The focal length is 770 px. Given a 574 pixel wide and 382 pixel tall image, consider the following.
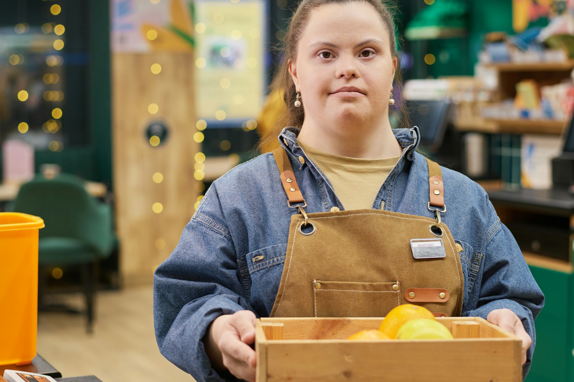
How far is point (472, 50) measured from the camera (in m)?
6.66

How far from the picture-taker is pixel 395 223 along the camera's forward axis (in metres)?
1.40

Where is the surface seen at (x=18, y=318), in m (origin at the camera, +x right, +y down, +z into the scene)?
(-0.54, 0.26, 1.54)

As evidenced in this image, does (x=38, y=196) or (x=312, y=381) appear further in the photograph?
(x=38, y=196)

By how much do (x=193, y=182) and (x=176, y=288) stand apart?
5.08 metres

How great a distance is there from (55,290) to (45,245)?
1062 mm

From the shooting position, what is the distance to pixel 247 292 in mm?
1438

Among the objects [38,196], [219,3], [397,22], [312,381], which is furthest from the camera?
[219,3]

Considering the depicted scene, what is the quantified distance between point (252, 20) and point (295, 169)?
5728mm

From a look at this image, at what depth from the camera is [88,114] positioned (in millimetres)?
6506

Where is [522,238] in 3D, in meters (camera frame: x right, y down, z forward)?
(1.13, 0.23, 3.69)

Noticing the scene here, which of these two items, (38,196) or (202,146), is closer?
(38,196)

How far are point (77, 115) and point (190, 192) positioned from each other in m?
1.17

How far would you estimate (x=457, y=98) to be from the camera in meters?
5.36

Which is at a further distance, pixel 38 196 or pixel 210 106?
pixel 210 106

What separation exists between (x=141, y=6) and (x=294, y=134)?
4992 millimetres

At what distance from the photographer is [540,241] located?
3585 millimetres

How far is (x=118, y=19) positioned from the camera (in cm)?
612

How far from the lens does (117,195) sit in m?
6.25

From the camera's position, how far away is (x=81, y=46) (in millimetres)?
6421

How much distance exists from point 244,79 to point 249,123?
40cm

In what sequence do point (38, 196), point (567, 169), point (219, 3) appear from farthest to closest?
point (219, 3), point (38, 196), point (567, 169)

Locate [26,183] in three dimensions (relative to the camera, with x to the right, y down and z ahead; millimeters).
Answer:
(-1657, -46, 4877)
